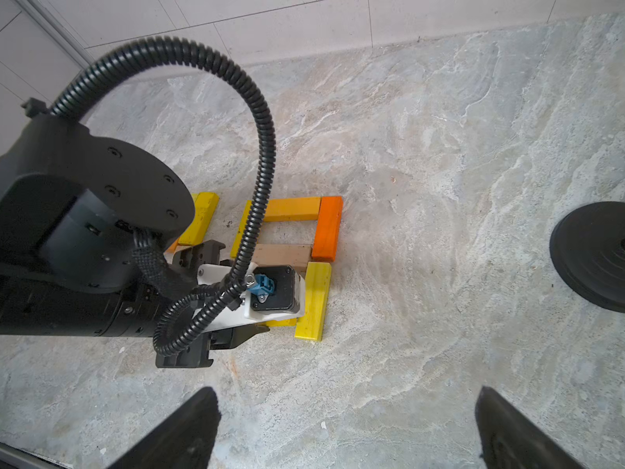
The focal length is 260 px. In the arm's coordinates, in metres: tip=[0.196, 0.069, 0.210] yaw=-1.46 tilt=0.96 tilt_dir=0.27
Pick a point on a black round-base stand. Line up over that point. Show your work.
Black round-base stand: at (623, 256)
Spot straight below the gripper: (385, 396)
Gap right in the picture ≈ 0.246 m
Gap up in the picture ≈ 0.119 m
Picture right, in the arm's axes = (cos(yaw), sin(yaw)) = (cos(-1.46), sin(-1.46)) = (0.111, -0.994)
Picture up, in the arm's axes = (-sin(yaw), cos(yaw)) = (0.994, 0.111)
Move = gap right × picture right + gap up × picture up = 0.246 × (0.111, -0.994) + 0.119 × (0.994, 0.111) = (0.146, -0.231) m
Goal = tip + move = (0.196, 0.069) + (0.146, -0.231) = (0.342, -0.162) m
Distance to move = √(0.146² + (-0.231)²) = 0.273 m
Lined up already (within 0.02 m)? 0.273 ≥ 0.02, so no
